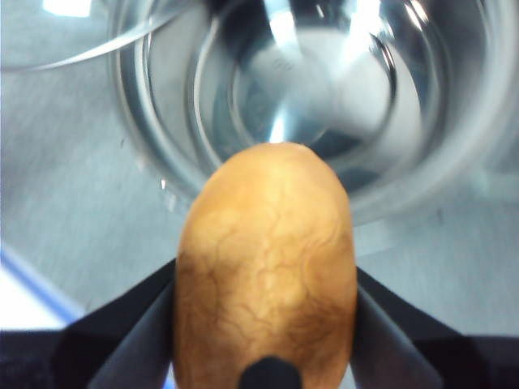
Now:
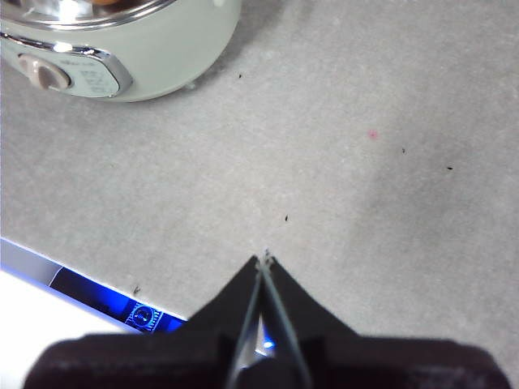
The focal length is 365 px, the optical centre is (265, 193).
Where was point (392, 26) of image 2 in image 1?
out of view
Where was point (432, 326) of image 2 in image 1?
out of view
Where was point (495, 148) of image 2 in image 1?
out of view
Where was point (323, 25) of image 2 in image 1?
out of view
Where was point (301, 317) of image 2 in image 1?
on the gripper
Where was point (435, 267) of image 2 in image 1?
out of view
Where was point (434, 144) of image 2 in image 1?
out of view
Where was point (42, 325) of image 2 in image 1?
out of view
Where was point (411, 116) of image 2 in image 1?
out of view
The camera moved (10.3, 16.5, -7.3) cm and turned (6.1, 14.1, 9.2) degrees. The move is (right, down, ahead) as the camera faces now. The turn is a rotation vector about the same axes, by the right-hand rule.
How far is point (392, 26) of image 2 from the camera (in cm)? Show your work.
In image 1: out of view, so can't triangulate
Depth ≈ 43.1 cm
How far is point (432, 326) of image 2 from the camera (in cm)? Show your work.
In image 1: out of view, so can't triangulate
Depth ≈ 36.8 cm
